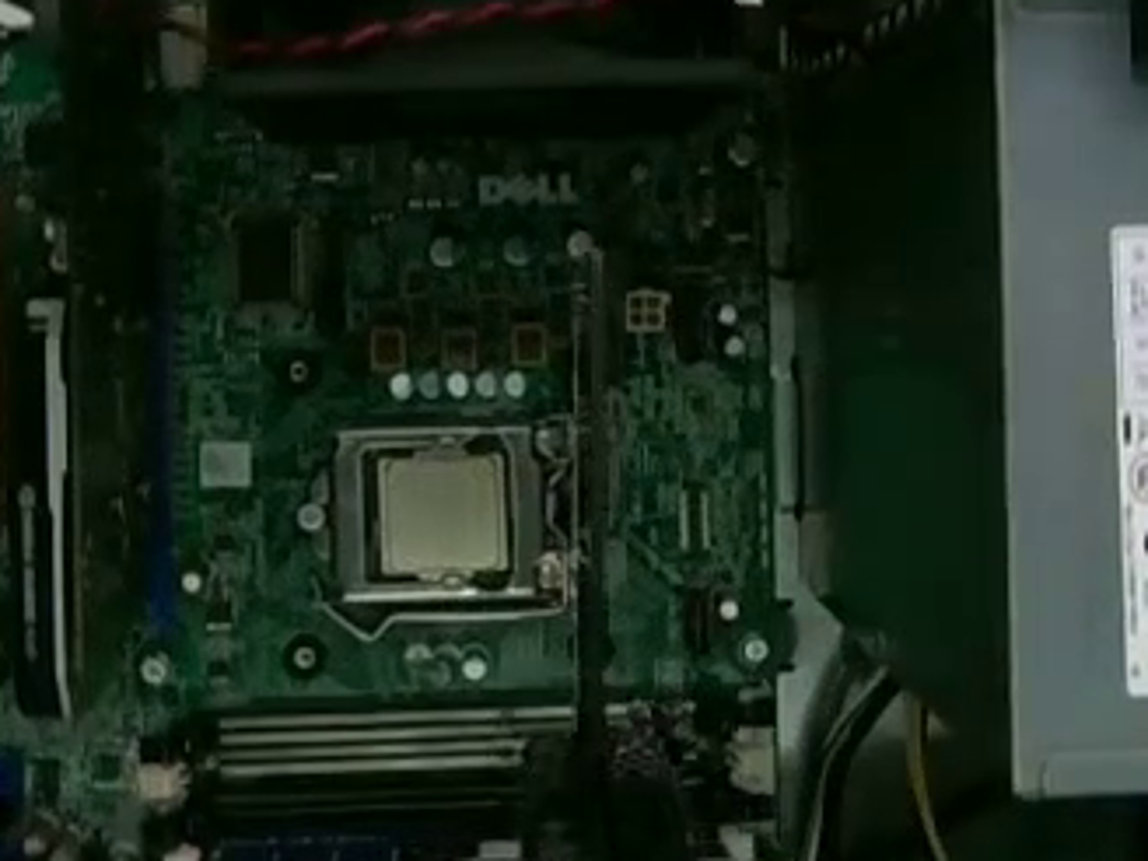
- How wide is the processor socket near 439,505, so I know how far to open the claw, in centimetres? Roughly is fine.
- My estimate is 5 cm.
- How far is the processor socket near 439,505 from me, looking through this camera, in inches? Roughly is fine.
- Estimated at 14 in.
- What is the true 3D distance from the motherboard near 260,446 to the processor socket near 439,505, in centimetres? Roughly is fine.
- ~5 cm
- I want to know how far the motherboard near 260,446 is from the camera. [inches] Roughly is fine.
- 14 in, roughly.
